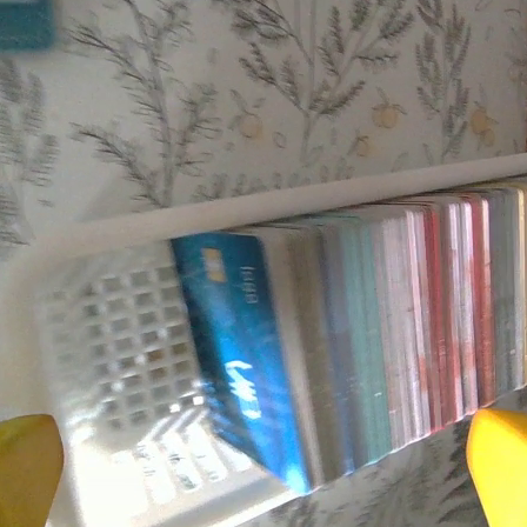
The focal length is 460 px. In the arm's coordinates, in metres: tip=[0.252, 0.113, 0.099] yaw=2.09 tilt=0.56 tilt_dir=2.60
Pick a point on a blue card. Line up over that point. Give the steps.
Blue card: pixel (234, 354)
Where the gripper would land: (151, 324)
Error right in the picture ≈ 0.019 m
Error up in the picture ≈ -0.005 m
Picture right, in the arm's axes = (cos(yaw), sin(yaw)) = (cos(2.09), sin(2.09)) = (-0.496, 0.868)
Picture up, in the arm's axes = (-sin(yaw), cos(yaw)) = (-0.868, -0.496)
Move = error right * picture right + error up * picture up = 0.019 * (-0.496, 0.868) + (-0.005) * (-0.868, -0.496) = (-0.005, 0.019) m
Target = tip + move = (0.252, 0.113) + (-0.005, 0.019) = (0.247, 0.132) m
Length of the move = sqrt((-0.005)^2 + 0.019^2) = 0.01965 m
Lined up before moving (within 0.02 m)? 0.01965 < 0.02, so yes
